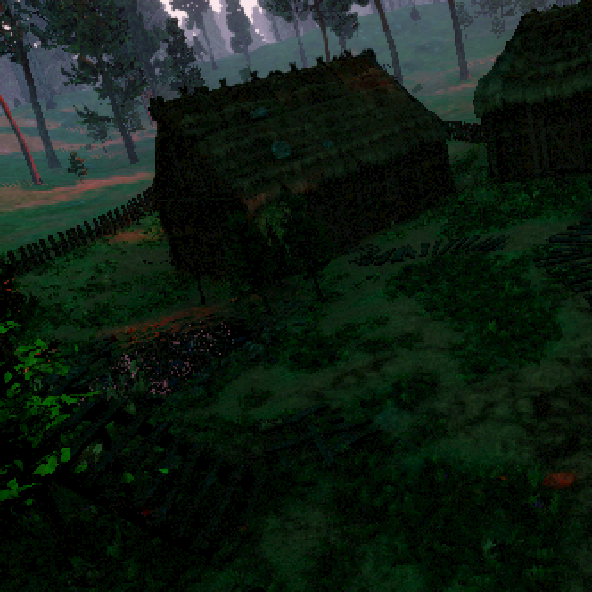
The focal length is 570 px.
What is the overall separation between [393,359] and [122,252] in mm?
23735

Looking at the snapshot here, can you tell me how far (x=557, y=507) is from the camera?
22.5 feet

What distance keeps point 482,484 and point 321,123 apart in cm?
2045

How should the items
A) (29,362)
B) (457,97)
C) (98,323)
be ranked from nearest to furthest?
(29,362) < (98,323) < (457,97)

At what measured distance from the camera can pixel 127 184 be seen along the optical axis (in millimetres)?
59011

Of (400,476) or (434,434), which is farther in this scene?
(434,434)

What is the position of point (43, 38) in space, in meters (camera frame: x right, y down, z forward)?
(-31.49, -32.41, 71.90)

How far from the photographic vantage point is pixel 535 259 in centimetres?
1519

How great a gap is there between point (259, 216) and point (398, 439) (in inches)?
570

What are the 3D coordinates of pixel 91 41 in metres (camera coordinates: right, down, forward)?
(-23.59, -29.61, 66.37)

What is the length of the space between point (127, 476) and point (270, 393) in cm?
774

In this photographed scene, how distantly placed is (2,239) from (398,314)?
122ft

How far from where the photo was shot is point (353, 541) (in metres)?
7.68

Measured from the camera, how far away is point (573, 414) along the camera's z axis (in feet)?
29.2

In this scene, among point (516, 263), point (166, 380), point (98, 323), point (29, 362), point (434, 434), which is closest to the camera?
point (29, 362)

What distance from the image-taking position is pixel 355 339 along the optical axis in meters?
14.5

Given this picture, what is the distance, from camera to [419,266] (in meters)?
18.8

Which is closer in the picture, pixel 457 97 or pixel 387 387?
pixel 387 387

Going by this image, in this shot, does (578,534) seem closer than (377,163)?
Yes

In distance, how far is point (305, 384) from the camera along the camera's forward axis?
12697 mm

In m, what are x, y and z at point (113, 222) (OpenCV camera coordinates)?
(-11.14, -4.59, 35.46)

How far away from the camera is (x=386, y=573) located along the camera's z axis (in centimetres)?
701

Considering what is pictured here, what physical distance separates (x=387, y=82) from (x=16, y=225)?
110ft
